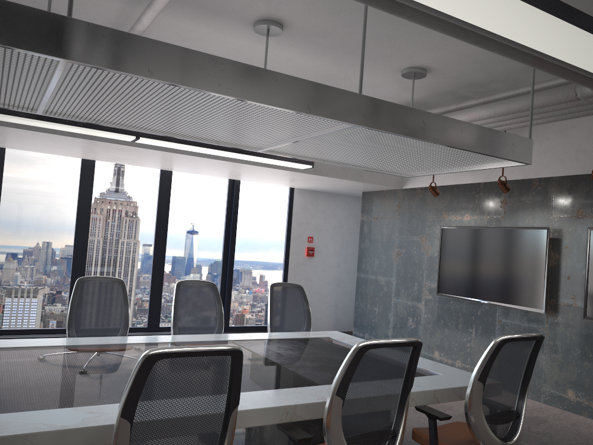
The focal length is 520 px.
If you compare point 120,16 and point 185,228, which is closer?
point 120,16

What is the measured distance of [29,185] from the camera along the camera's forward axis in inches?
285

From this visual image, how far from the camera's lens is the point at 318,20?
419cm

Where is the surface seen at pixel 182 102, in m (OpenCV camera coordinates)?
(-0.65, -0.68, 2.98)

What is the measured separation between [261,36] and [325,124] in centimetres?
174

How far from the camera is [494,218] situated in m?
6.58

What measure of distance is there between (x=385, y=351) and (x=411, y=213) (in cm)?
560

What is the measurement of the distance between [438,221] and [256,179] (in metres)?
2.86

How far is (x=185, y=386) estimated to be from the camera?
2.03 metres

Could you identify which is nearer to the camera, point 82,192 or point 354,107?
point 354,107

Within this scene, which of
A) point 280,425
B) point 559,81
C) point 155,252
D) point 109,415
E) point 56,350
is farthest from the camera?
point 155,252

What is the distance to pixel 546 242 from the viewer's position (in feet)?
19.0

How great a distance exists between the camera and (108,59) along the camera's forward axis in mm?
2409

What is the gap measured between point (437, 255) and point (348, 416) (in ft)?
17.0

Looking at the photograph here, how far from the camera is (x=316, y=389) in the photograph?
2.96 metres

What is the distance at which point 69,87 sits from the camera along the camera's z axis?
2834mm

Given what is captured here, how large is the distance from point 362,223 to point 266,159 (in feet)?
11.7

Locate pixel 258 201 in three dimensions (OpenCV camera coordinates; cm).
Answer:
(-64, -35, 895)

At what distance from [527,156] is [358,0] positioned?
2.05m

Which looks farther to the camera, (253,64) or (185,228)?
(185,228)

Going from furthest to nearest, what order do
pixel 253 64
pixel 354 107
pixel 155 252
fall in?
pixel 155 252, pixel 253 64, pixel 354 107

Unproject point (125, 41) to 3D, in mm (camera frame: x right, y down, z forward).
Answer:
(-798, -846, 2447)

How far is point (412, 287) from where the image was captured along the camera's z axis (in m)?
7.73
